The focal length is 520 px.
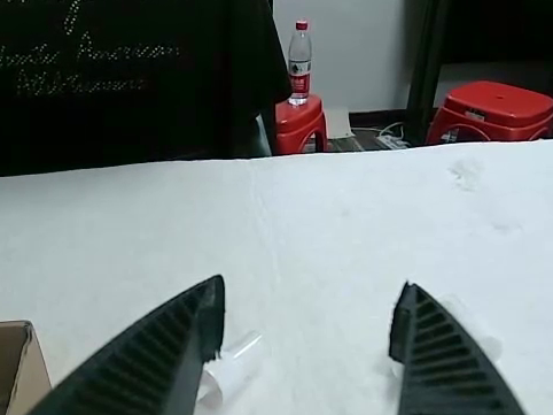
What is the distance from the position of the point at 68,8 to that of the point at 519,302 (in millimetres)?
530

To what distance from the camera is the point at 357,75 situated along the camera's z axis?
216.9 cm

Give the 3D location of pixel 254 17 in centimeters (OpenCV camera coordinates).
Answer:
(-2.8, -23.1, 63.9)

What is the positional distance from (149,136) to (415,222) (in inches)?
15.24

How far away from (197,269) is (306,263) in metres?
0.084

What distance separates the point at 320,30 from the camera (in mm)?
2054

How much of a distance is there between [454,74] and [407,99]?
0.776ft

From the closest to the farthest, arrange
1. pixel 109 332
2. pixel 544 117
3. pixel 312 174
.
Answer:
pixel 109 332 → pixel 312 174 → pixel 544 117

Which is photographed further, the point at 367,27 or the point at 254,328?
the point at 367,27

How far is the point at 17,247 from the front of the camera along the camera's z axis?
1.353ft

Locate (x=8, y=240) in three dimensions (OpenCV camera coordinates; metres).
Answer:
(-0.220, 0.027, 0.420)

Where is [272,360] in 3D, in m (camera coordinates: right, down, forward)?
(-0.003, 0.095, 0.321)

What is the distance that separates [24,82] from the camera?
1.984ft

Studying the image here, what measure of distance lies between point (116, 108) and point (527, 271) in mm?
499

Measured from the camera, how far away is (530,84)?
2138 mm

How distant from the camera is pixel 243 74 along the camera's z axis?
680mm

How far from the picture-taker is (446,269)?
40.7cm

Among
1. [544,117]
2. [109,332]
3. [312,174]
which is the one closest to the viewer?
[109,332]

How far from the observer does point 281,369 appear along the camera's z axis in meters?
0.316

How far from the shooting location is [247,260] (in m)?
0.402

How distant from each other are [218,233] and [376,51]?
73.85 inches

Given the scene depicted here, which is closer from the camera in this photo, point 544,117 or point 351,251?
point 351,251
